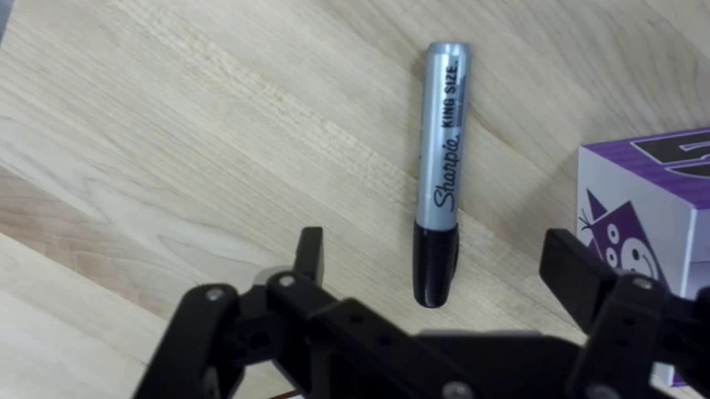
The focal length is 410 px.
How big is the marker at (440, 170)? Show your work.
Physical span ≈ 13.8 cm
Endpoints: (431, 307), (449, 42)
Span in the image = √((449 − 431)² + (307 − 42)²) = 266 px
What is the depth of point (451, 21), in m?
0.190
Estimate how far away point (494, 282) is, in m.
0.243
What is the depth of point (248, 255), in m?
0.241
